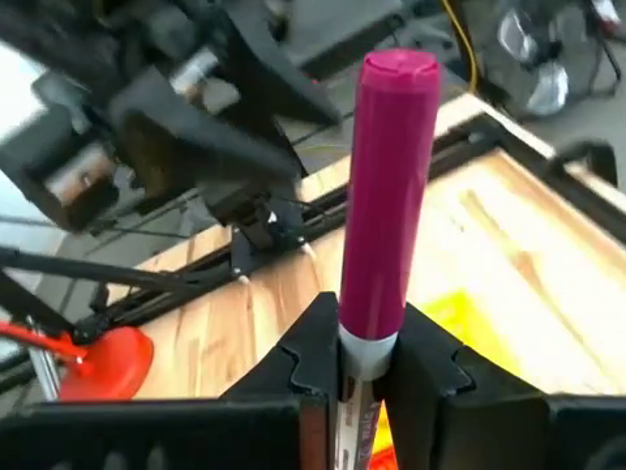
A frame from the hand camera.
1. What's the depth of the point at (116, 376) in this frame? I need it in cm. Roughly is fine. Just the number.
57
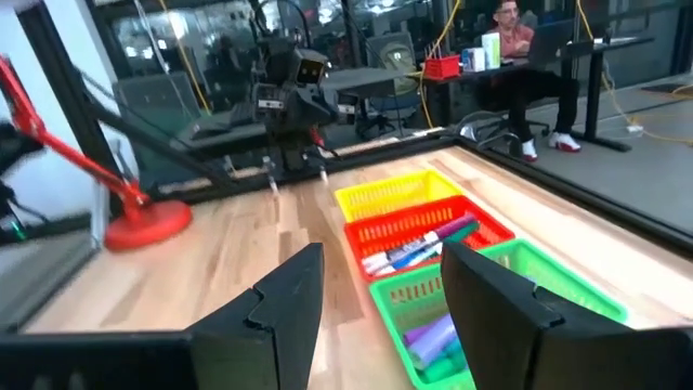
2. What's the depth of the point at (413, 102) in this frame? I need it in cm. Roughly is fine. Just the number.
362
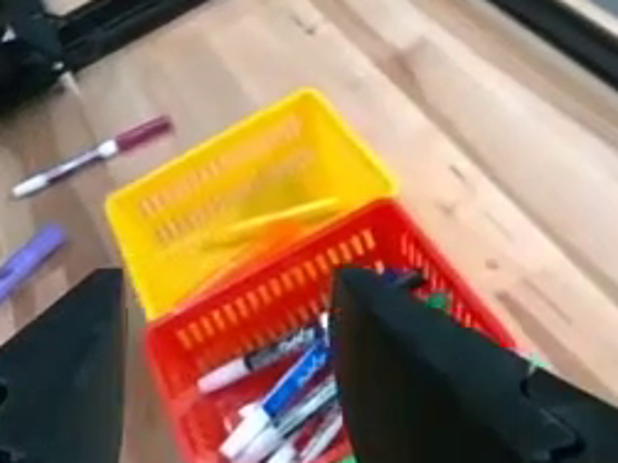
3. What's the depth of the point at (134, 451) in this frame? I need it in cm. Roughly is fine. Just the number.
44
